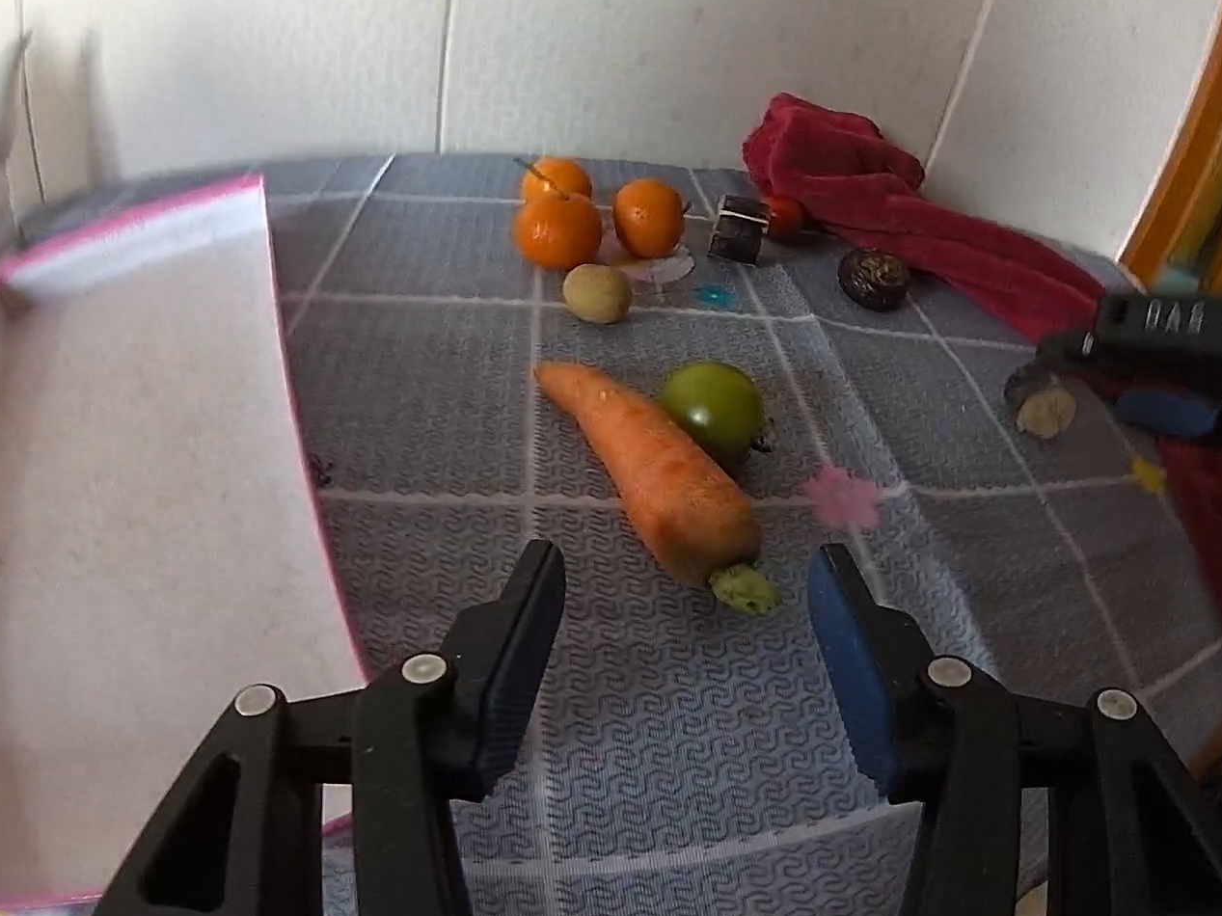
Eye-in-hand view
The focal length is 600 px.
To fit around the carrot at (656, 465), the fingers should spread 1.1 in.
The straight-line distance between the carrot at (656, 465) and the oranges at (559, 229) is 5.6 in.
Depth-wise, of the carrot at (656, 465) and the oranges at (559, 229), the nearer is the carrot.
